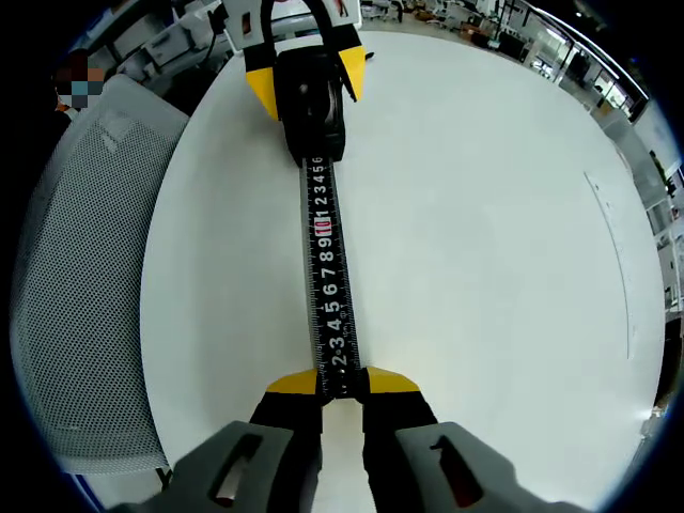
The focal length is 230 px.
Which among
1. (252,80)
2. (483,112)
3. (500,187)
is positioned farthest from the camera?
(483,112)

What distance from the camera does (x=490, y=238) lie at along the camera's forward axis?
0.485 feet

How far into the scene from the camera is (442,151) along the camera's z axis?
173 millimetres

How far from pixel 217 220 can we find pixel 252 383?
0.13 m

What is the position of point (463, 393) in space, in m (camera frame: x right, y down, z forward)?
(0.080, 0.087, 0.118)

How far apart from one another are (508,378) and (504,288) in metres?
0.07

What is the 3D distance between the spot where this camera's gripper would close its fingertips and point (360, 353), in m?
0.01

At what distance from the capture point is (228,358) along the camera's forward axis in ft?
0.43

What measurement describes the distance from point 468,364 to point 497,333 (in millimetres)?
31

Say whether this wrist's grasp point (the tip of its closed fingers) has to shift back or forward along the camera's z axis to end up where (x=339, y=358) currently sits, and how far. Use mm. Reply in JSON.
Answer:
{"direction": "back", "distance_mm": 18}

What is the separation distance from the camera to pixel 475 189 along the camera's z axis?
6.31 inches

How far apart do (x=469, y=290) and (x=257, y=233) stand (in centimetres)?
15.6

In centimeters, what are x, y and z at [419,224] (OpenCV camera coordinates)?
(5.3, -2.8, 15.2)

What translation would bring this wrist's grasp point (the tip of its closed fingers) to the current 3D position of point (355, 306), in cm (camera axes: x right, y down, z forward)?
(0.3, -3.6, 1.3)

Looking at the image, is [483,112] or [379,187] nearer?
[379,187]

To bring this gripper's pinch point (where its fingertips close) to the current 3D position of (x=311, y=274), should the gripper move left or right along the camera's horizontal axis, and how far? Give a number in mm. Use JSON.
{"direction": "left", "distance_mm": 22}

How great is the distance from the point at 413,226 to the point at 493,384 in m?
0.13

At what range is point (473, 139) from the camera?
17.9 cm

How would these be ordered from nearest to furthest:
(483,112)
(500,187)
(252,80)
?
(252,80) < (500,187) < (483,112)

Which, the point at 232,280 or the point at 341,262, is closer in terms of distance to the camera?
the point at 341,262

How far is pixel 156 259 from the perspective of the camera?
155mm

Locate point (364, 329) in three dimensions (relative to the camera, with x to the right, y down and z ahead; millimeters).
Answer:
(13, 40, 134)

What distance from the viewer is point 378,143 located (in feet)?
0.58

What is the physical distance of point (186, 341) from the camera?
13.4 centimetres

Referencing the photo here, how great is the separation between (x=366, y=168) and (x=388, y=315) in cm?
11.3

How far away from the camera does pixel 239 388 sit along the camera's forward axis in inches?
4.92

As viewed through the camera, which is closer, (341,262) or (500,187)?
(341,262)
